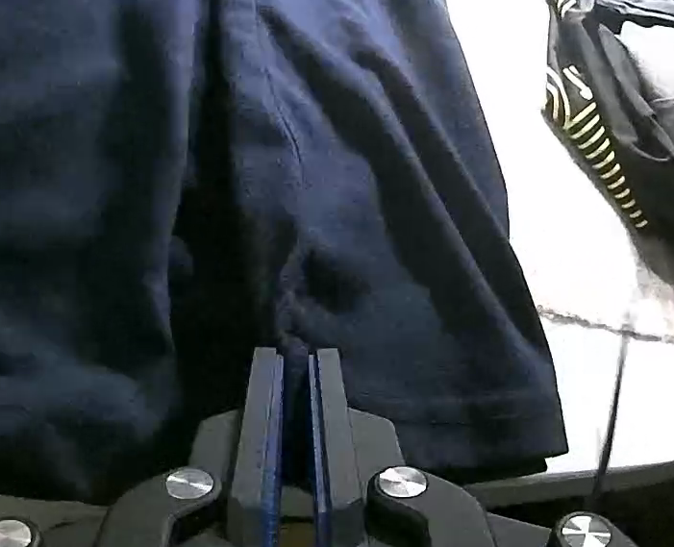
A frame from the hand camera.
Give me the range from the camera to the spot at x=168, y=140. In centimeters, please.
16.4 centimeters
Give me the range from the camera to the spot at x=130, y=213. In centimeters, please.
15.5 centimeters
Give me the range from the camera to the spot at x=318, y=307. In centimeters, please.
17.6 centimeters
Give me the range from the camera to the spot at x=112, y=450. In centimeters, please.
13.7 centimeters
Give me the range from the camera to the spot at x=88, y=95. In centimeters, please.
15.7 centimeters
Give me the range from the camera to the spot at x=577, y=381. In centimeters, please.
23.4 centimeters
